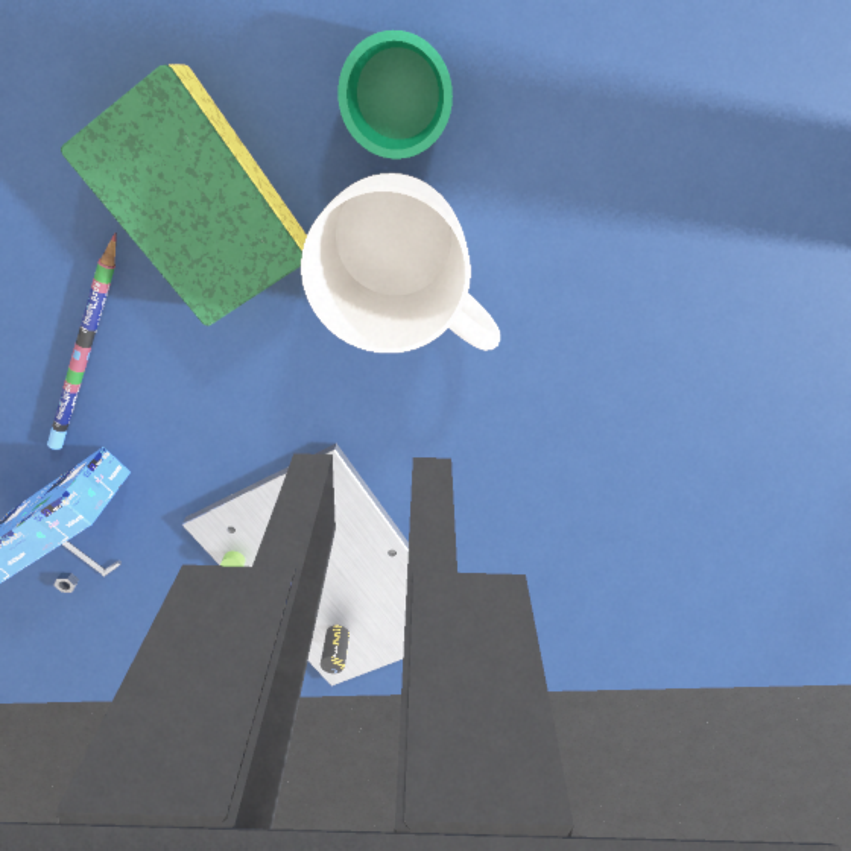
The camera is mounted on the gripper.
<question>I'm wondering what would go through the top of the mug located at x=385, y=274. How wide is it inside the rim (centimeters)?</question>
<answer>approximately 7.0 cm</answer>
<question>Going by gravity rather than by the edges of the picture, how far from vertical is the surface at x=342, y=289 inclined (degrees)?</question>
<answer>approximately 6°</answer>
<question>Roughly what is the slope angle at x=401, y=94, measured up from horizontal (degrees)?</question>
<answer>approximately 0°</answer>
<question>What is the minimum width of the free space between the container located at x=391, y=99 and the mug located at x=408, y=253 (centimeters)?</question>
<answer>approximately 0.7 cm</answer>
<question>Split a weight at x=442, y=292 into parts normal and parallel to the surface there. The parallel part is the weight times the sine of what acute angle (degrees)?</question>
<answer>approximately 85°</answer>
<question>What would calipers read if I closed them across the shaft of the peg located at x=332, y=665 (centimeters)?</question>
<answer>approximately 1.8 cm</answer>
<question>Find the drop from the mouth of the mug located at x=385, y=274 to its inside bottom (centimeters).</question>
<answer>approximately 6.5 cm</answer>
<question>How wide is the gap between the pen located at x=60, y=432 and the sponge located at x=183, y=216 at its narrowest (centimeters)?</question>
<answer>approximately 1.8 cm</answer>
